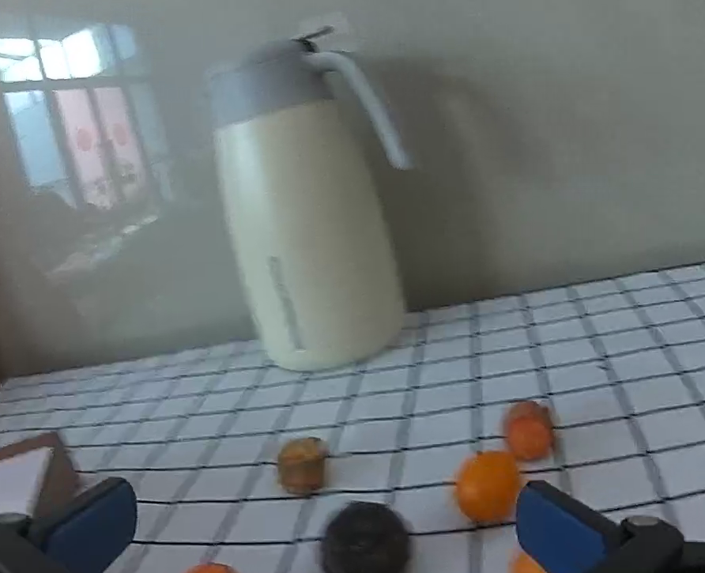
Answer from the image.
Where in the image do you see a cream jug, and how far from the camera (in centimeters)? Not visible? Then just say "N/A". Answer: (307, 212), 45.6 cm
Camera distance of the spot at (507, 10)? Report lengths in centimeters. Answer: approximately 50.1 cm
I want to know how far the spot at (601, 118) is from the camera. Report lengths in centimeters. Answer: approximately 51.3 cm
